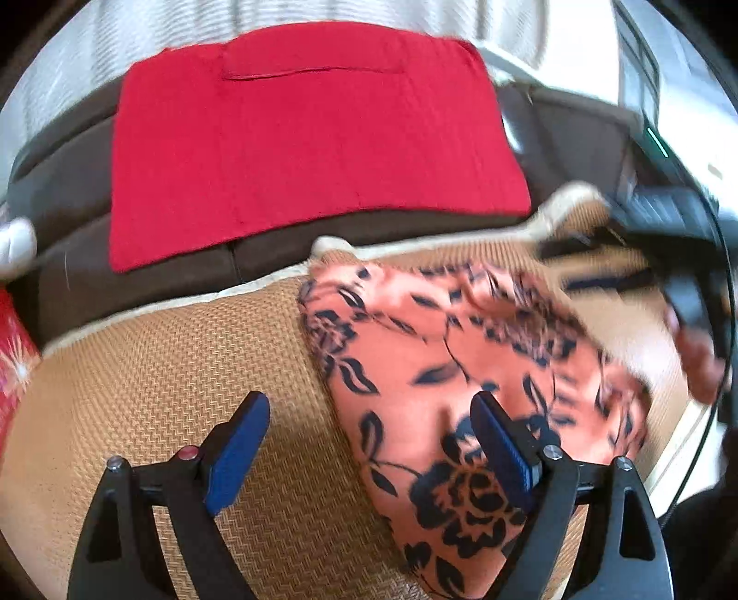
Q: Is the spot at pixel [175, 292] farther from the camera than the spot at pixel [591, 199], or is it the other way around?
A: the spot at pixel [591, 199]
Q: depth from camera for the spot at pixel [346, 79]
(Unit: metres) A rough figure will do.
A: ~0.41m
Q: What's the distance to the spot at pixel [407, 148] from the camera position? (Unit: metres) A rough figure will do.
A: ~0.47m
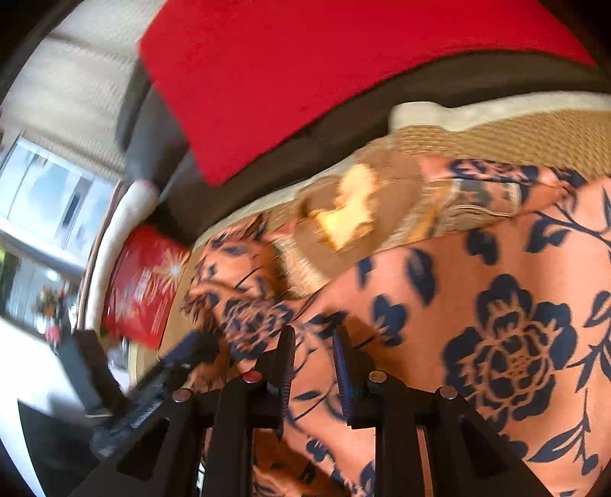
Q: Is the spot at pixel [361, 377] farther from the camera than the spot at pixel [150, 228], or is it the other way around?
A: the spot at pixel [150, 228]
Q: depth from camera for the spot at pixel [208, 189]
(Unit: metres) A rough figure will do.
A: ~0.44m
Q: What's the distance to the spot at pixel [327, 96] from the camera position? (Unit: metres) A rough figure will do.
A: ~0.24m
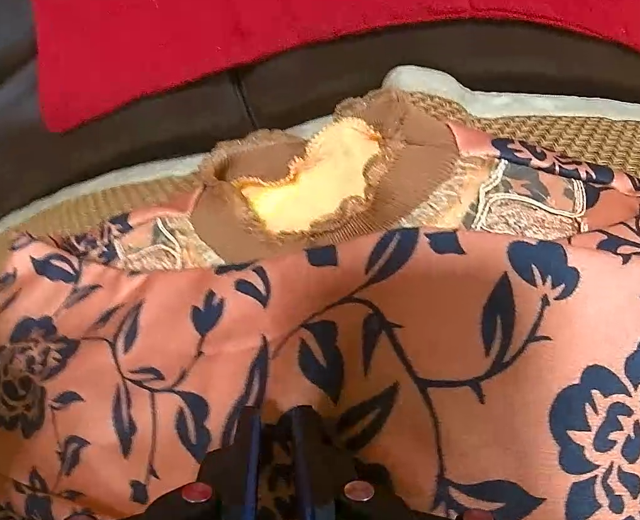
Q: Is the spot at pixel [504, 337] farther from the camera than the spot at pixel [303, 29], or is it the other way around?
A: the spot at pixel [303, 29]
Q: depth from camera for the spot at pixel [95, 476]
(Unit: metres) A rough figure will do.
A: ~0.13m
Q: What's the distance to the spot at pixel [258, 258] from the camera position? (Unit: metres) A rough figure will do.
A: ~0.19m
